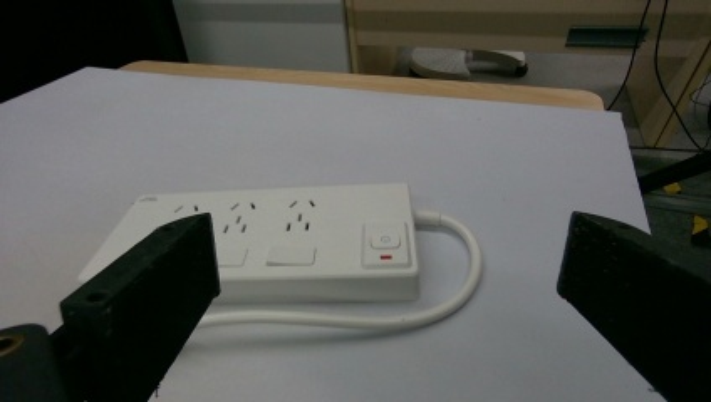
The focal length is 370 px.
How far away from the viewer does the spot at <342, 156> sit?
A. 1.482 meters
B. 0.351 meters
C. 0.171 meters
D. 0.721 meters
B.
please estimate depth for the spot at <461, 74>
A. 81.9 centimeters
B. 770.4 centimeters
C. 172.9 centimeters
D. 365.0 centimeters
C.
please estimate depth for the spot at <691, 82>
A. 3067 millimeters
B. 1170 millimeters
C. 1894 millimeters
B.
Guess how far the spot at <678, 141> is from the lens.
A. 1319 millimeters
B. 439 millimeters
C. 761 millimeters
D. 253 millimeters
A.
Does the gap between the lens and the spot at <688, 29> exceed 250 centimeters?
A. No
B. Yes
A.
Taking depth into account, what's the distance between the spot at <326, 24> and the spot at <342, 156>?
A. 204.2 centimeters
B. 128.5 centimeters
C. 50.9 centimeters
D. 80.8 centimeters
B.
